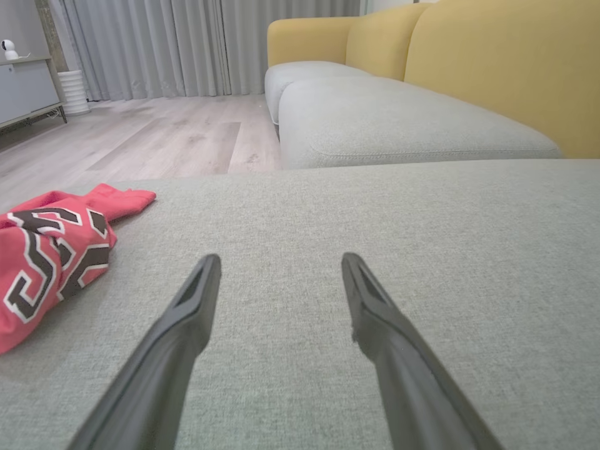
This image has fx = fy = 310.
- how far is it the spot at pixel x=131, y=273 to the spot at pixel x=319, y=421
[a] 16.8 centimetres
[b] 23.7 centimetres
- a
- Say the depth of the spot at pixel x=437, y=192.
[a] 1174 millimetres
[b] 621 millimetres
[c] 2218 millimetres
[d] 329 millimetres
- d
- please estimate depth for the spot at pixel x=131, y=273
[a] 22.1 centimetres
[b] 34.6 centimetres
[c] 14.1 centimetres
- a
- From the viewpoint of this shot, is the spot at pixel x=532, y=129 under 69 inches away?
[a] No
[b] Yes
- b
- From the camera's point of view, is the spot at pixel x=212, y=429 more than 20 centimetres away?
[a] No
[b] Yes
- a
